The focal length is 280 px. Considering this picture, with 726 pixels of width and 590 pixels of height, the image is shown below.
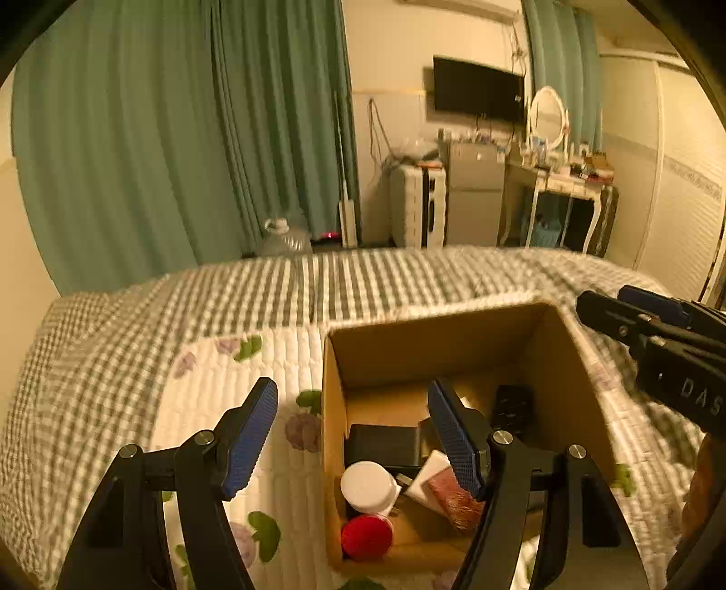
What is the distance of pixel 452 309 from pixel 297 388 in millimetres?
226

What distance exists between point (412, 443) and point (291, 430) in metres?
0.12

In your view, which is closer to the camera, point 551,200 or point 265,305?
point 265,305

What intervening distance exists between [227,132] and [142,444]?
6.641 ft

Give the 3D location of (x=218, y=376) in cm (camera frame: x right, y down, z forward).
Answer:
(-15.6, 7.8, 29.5)

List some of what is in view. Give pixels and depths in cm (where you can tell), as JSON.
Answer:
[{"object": "black case", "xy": [384, 445], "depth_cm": 21.8}, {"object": "cardboard box", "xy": [334, 409]}]

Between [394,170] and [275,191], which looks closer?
[394,170]

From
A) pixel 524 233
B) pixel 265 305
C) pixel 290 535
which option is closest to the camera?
pixel 290 535

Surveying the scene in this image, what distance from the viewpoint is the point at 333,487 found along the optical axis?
152mm

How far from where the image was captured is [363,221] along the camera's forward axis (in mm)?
2044

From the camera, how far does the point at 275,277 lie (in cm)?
43.7

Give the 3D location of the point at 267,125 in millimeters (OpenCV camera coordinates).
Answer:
(-595, -1311, 1598)

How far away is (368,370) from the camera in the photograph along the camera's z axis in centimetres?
26.7

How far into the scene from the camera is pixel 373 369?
0.873 ft

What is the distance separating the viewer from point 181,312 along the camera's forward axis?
369 mm

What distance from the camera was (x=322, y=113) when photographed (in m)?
1.57

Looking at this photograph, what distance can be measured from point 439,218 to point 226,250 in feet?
4.53

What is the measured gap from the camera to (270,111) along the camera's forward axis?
1.53 meters
